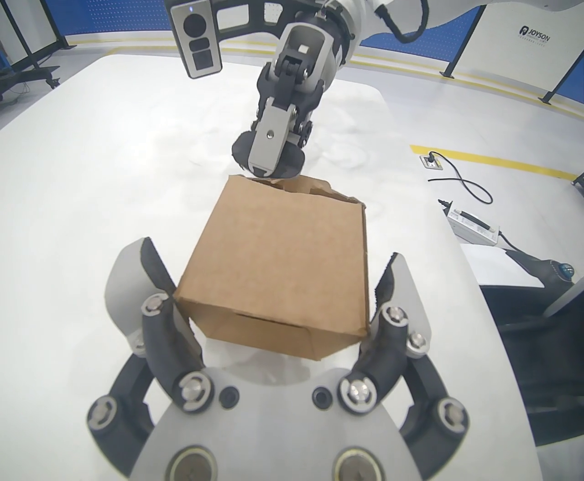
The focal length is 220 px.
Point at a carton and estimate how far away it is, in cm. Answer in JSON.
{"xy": [282, 264], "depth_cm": 9.9}
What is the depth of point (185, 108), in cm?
32.1
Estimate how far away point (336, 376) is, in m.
0.063
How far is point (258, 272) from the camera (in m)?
0.096
